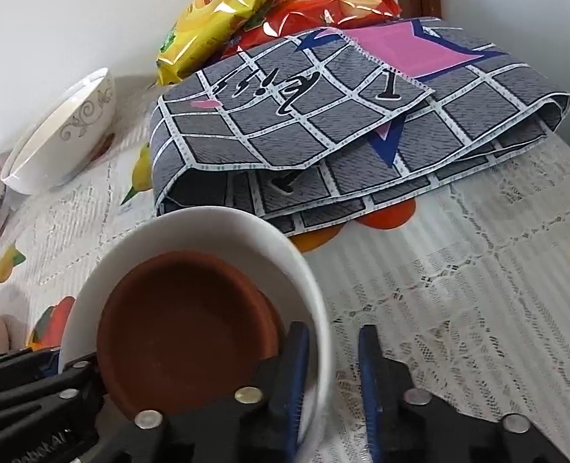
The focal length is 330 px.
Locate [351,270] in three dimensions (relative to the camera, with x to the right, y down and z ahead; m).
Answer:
(0.033, 0.019, 0.160)

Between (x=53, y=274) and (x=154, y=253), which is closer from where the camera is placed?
(x=154, y=253)

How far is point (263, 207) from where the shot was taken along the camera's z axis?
167 millimetres

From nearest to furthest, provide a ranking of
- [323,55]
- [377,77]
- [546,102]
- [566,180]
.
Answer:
[546,102] → [566,180] → [377,77] → [323,55]

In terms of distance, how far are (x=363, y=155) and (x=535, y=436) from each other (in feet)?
0.516

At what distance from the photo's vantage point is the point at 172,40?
30.7 cm

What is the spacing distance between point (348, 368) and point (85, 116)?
0.344 metres

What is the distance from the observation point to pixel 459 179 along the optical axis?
167 mm

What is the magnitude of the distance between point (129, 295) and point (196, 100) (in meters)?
0.171

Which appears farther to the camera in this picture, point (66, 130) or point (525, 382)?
point (66, 130)

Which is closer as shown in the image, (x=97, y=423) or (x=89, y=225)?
(x=97, y=423)

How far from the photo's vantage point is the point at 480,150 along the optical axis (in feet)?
0.511

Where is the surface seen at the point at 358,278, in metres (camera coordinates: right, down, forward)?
(0.036, 0.023, 0.156)

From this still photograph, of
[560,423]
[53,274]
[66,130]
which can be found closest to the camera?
[560,423]

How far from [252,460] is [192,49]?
361mm

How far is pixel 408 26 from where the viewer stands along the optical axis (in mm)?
213

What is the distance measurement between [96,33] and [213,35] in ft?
0.744

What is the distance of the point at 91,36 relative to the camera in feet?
1.155

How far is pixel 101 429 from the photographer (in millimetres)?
103

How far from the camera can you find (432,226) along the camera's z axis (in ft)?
0.522

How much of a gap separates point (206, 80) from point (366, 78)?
0.437ft

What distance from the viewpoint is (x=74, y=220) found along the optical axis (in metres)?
0.277

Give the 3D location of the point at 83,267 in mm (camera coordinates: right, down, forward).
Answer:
(-168, 26, 232)
